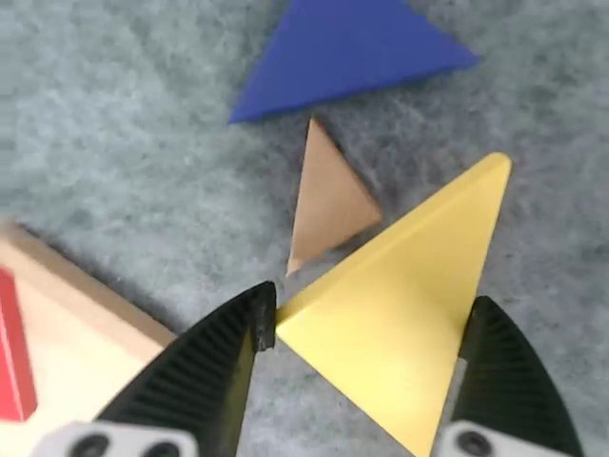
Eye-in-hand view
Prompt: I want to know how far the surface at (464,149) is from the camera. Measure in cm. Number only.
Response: 12.6

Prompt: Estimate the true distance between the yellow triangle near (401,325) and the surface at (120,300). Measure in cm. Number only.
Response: 9.8

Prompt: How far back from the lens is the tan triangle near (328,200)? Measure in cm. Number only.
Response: 12.5

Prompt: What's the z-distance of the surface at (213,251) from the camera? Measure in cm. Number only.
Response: 14.5

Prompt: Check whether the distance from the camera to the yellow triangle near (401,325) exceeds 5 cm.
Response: yes

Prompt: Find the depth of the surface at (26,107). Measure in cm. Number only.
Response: 13.1

